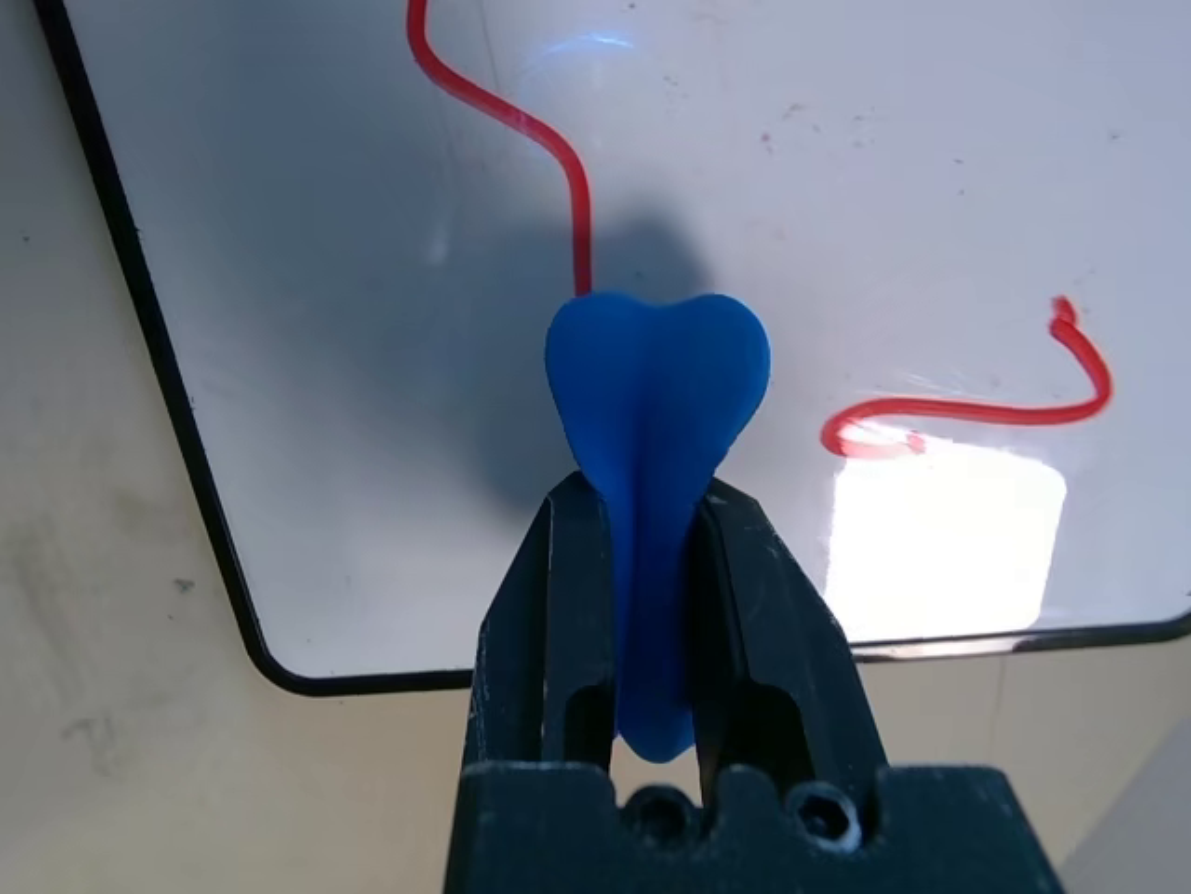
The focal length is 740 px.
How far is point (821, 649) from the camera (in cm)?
8.4
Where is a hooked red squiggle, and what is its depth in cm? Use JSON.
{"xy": [987, 408], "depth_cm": 14.6}
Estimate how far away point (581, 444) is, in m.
0.109
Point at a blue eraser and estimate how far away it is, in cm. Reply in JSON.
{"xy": [655, 373], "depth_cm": 10.8}
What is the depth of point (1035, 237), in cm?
13.4
